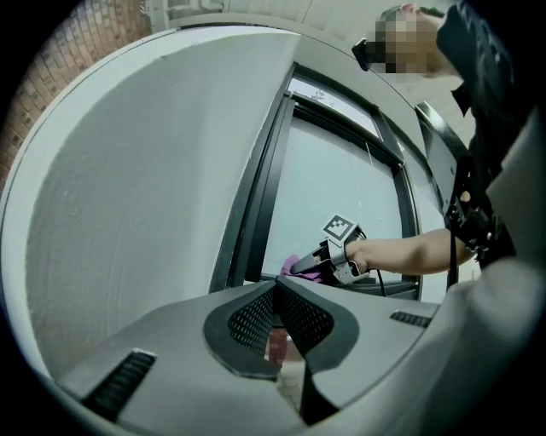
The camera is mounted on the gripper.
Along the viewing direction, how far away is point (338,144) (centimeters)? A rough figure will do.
58
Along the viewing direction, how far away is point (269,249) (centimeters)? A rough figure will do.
37
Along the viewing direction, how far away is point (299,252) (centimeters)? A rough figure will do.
39
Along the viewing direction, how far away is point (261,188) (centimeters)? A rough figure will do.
32
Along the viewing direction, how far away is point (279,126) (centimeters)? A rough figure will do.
40
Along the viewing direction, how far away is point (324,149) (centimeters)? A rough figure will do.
54
